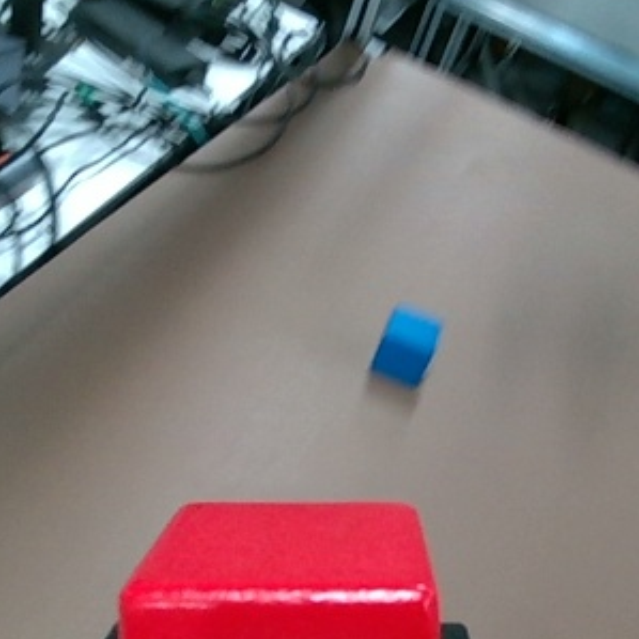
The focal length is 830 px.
In the actual world, the blue block at (407, 349) is how far from the red block at (278, 622)? Use cm. Answer: roughly 65.4 cm
How long is the blue block at (407, 349) in actual size? Use cm. Answer: roughly 6.7 cm
Which object lies further away from the lens, the red block at (278, 622) or the blue block at (407, 349)? Answer: the blue block
